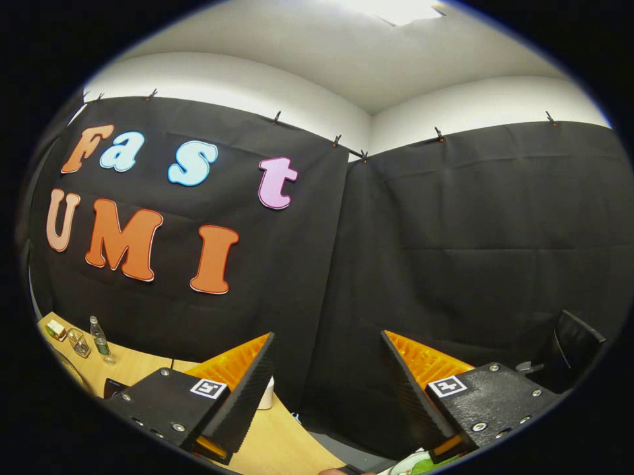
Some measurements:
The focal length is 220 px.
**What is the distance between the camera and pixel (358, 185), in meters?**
Somewhere near 1.065 m.

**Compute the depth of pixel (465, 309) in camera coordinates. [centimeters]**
Looks like 47.7 cm.

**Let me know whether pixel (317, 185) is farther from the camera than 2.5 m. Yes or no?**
No

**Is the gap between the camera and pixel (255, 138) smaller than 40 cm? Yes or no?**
No

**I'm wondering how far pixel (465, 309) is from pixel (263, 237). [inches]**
Straight line: 31.7 in.

